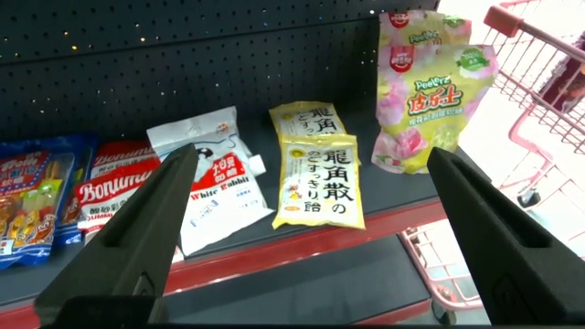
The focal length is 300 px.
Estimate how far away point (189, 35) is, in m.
0.479
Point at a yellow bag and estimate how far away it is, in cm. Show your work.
Location: (320, 196)
Opposite edges: (281, 181), (359, 181)
Span in pixels = 359 - 281 = 78 px
Real span ≈ 12.2 cm
Distance from the camera = focal length × real span / span in pixels = 300 × 12.2 / 78 = 46.9 cm
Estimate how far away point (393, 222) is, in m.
0.477
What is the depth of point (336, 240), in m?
0.451
